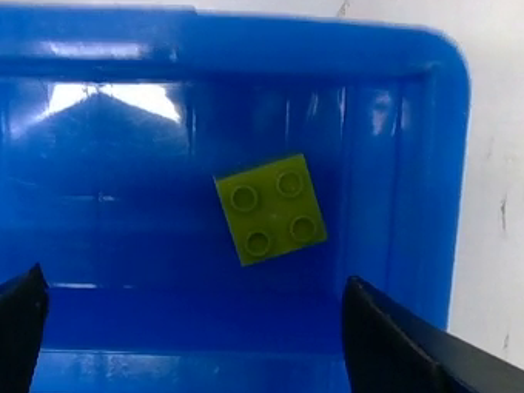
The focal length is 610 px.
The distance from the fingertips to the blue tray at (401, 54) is 7.4 centimeters.
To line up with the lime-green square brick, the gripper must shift right.
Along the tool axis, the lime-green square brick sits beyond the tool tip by 5.2 centimeters.
